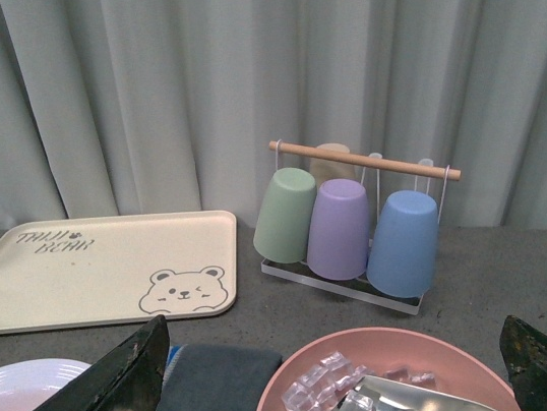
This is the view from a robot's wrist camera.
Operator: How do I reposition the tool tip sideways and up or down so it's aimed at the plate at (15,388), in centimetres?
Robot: 29 cm left and 27 cm down should do it.
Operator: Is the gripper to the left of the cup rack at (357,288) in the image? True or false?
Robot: True.
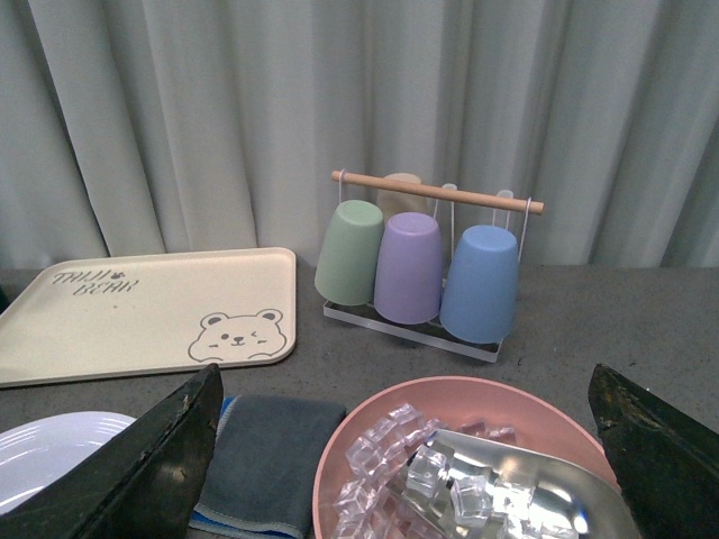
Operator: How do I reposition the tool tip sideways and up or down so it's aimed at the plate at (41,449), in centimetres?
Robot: 30 cm left and 27 cm down should do it.
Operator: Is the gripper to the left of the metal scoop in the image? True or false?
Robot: True.
